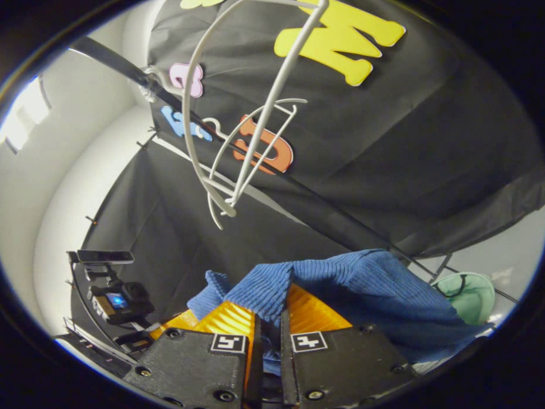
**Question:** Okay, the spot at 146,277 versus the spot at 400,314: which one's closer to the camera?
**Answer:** the spot at 400,314

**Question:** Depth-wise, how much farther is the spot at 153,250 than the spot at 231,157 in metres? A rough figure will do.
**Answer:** ~0.14 m

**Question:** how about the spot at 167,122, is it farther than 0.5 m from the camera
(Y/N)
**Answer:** Y

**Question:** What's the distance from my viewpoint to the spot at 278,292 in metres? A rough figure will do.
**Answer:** ~0.11 m

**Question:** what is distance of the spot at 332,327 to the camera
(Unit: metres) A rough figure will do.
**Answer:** ~0.08 m

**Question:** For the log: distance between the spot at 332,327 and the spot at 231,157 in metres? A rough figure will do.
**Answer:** ~0.89 m

